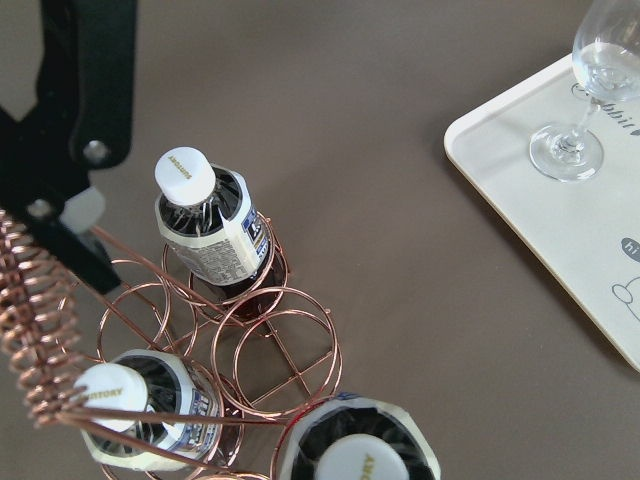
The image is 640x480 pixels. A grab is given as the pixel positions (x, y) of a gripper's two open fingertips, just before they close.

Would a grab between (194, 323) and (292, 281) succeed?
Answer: No

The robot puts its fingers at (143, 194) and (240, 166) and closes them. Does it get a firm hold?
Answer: Yes

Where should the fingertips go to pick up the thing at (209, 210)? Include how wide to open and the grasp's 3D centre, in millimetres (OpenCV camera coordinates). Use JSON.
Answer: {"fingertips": [[129, 226], [262, 191]], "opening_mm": 83, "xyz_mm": [-76, -18, 279]}

